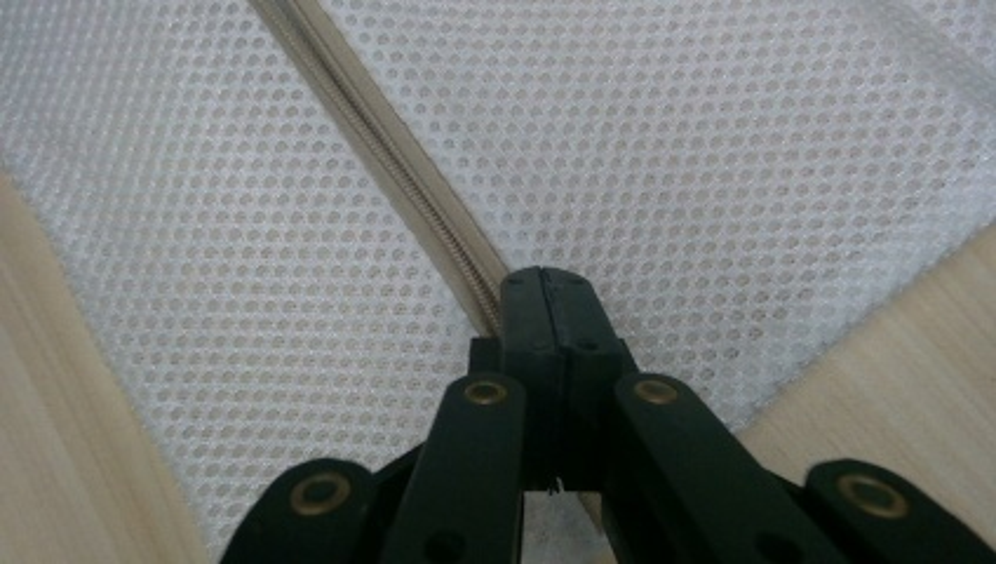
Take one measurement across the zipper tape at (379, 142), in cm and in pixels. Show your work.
Actual span ≈ 1.3 cm
Edge pixels: (369, 170), (414, 139)
Span in the image = √((414 − 369)² + (170 − 139)²) = 55 px
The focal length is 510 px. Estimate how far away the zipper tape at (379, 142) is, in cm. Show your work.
Distance = focal length × actual span / span in the image = 510 × 1.3 / 55 = 12.1 cm
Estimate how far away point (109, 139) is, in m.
0.127
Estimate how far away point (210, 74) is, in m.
0.128
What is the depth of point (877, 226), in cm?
10.8
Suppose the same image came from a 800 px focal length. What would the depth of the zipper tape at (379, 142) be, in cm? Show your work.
Distance = focal length × actual span / span in the image = 800 × 1.3 / 55 = 18.9 cm
